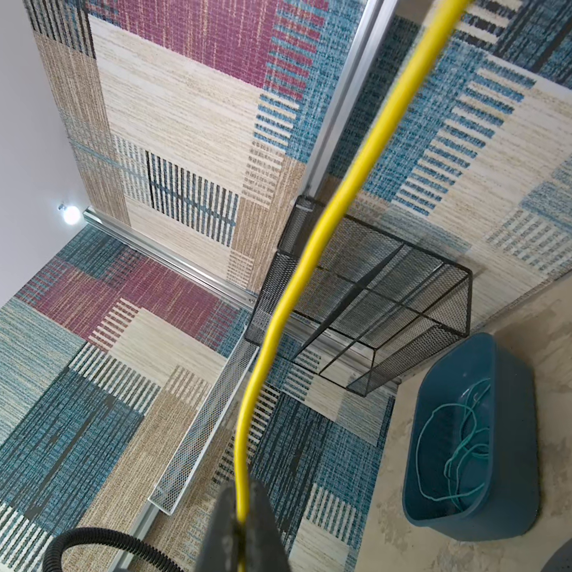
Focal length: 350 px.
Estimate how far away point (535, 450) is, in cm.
38.8
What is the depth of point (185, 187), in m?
0.748
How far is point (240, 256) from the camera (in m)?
0.842
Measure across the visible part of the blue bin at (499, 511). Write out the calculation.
Actual size ≈ 16.3 cm
Opposite edges: (411, 437), (536, 437)
Size in the image = 536 − 411 = 125 px
